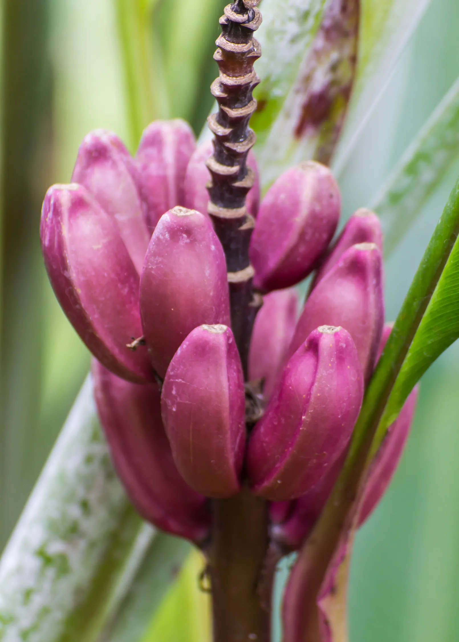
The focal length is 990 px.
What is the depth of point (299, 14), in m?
0.446
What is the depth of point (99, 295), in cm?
37.7
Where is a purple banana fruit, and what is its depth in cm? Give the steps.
Position in the image: (207, 411)
Edge pixels: (203, 326), (209, 496)
Apparent size = sqrt((209 - 203)**2 + (496 - 326)**2) = 170 px
Actual size ~ 6.2 cm
Depth = focal length * actual size / apparent size = 990 * 6.2 / 170 = 36.1 cm
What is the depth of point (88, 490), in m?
0.471
